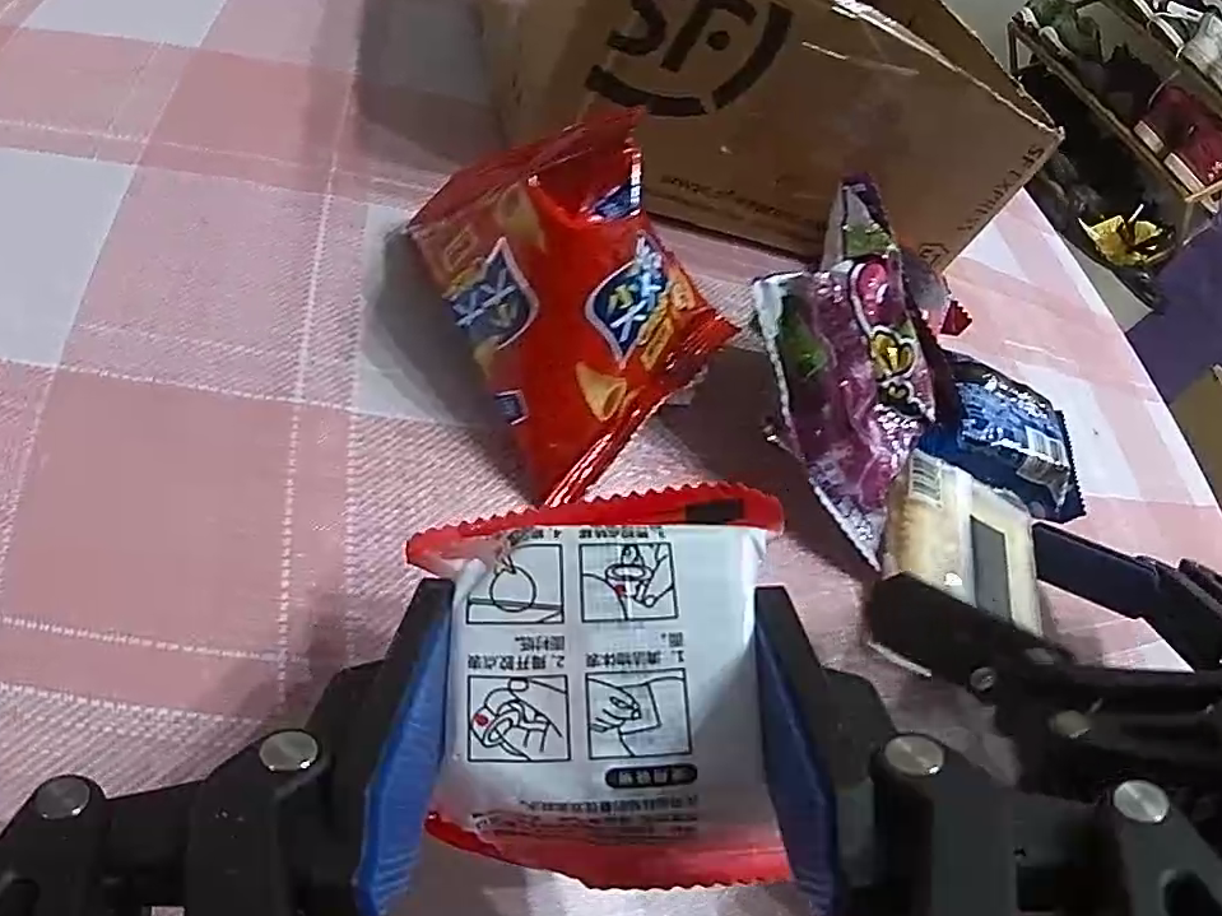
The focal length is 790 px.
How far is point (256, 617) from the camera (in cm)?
15.4
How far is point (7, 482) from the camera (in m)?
0.141
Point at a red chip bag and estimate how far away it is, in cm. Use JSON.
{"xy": [571, 315], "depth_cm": 18.8}
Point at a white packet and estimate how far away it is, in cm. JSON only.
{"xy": [600, 673], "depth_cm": 10.3}
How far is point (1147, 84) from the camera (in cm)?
173.4
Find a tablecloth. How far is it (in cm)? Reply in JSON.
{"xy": [28, 315], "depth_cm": 16.7}
